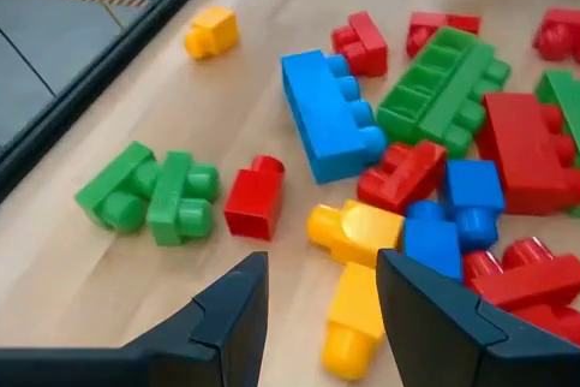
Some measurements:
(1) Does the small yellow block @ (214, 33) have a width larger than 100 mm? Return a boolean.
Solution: False
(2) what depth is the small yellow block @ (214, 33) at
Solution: ~39.7 cm
